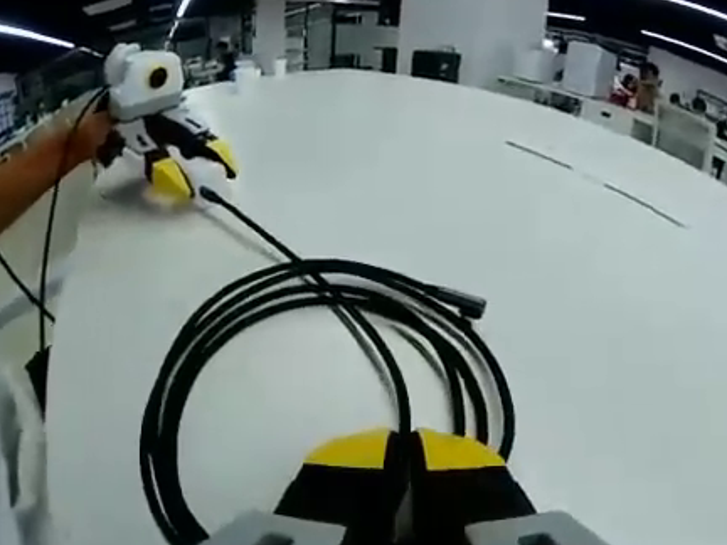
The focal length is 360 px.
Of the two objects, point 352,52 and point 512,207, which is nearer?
point 512,207

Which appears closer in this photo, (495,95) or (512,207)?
(512,207)

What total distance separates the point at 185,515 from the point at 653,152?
108.9 cm

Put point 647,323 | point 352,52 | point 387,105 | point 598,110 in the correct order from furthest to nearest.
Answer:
point 352,52
point 598,110
point 387,105
point 647,323

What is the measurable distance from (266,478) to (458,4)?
11.476ft

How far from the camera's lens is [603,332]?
17.5 centimetres

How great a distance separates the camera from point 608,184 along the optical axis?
1.281 feet

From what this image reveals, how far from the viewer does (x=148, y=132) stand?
296 mm

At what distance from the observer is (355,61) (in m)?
5.906

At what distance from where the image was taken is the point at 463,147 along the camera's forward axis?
1.533 feet

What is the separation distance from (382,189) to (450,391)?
226 millimetres

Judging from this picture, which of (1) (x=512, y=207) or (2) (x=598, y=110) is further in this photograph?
(2) (x=598, y=110)

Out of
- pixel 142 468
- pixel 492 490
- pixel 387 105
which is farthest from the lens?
pixel 387 105

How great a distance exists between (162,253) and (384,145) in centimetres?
32.4

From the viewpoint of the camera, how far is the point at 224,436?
132mm

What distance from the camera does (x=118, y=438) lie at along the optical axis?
0.404 feet

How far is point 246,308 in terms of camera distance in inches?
7.57

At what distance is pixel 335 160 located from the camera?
404 millimetres

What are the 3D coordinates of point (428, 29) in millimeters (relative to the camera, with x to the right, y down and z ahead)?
(555, -2357, 2802)

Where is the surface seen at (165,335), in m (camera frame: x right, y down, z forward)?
(-0.114, 0.035, 0.178)

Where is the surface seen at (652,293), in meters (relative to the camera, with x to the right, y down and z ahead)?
(0.216, 0.015, 0.203)

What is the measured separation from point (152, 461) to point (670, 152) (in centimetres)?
230.9

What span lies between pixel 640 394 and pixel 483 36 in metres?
3.280
